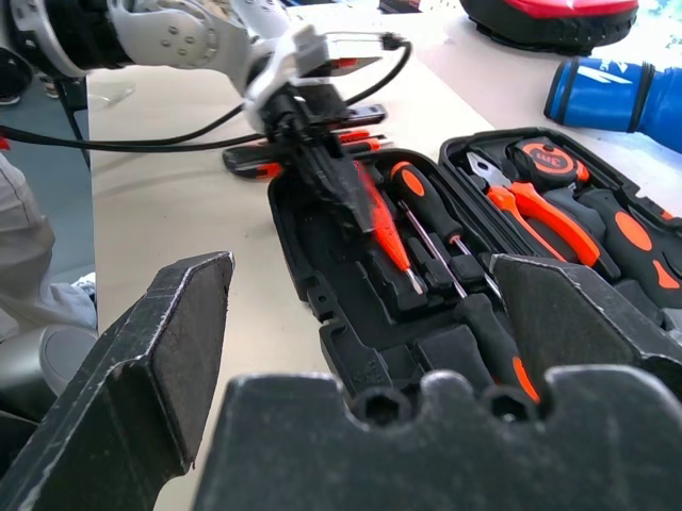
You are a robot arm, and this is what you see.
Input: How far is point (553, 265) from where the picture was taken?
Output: 78 mm
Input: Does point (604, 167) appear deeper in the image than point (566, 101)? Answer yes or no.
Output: no
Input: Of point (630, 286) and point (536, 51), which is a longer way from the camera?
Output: point (536, 51)
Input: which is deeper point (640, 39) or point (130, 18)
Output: point (640, 39)
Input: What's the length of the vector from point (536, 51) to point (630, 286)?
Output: 427 mm
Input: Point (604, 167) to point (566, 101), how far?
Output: 95 mm
